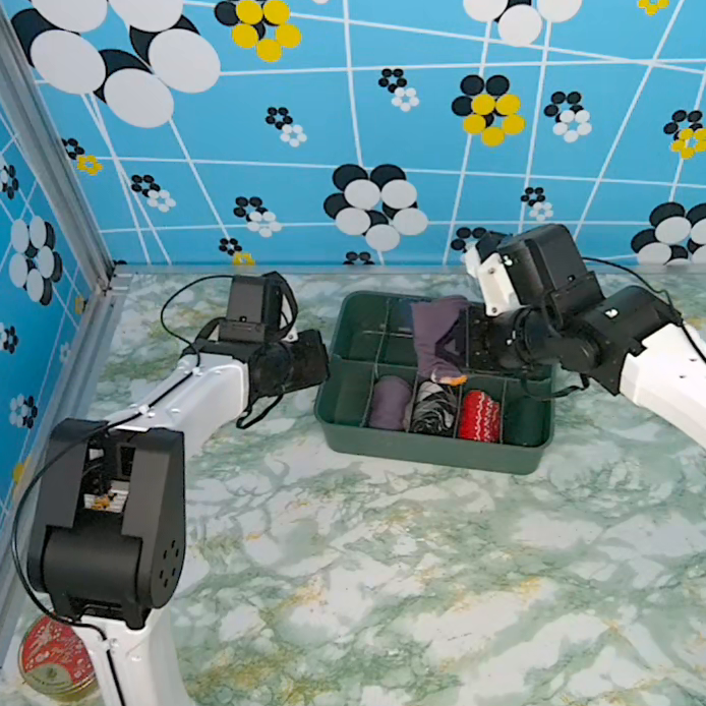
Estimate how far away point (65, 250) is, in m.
1.166
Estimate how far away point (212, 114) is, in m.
1.048
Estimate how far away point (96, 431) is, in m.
0.539
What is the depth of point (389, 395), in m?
0.998
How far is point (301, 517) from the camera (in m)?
0.959
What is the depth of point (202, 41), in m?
0.964
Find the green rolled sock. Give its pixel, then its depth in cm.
(527, 419), 97.9 cm
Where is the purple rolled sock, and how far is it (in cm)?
(392, 397), 99.6 cm
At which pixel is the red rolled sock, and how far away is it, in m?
(479, 415), 0.981 m
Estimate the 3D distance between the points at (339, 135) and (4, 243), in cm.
48.1
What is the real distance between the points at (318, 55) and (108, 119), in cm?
31.8
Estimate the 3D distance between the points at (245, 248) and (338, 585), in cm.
59.0
